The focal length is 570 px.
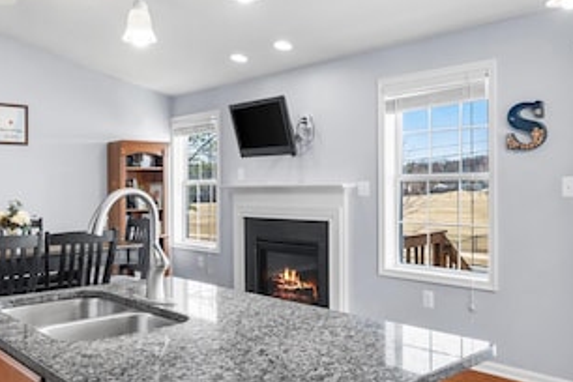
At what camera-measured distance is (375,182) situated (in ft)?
14.1

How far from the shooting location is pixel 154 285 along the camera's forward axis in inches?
74.4

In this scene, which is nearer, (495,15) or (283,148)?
(495,15)

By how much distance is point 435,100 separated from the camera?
3988 millimetres

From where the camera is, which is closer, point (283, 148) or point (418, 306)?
point (418, 306)

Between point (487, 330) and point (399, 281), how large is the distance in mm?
713

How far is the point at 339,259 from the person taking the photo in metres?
4.47

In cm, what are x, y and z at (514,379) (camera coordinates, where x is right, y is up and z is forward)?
(141, -117, 354)

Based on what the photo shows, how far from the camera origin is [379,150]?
14.0ft

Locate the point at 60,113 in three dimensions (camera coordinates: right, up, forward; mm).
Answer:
(-2206, 762, 5512)

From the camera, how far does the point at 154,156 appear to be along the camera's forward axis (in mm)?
6045

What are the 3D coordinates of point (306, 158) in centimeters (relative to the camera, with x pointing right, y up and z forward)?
(17, 28, 486)

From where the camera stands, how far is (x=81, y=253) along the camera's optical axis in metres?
3.11

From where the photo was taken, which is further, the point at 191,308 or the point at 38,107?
the point at 38,107

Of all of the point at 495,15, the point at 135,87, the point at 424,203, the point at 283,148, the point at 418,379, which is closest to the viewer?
the point at 418,379

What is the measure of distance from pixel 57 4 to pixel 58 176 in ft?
5.99

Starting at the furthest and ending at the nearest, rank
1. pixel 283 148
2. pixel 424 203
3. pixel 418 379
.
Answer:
pixel 283 148, pixel 424 203, pixel 418 379

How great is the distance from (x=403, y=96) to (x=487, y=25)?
78cm

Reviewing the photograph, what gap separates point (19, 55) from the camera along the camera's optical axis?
523cm

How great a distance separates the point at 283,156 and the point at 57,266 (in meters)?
2.38

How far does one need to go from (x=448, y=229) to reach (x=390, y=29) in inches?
56.9

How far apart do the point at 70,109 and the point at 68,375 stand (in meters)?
4.89

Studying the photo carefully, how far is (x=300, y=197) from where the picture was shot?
15.5 feet
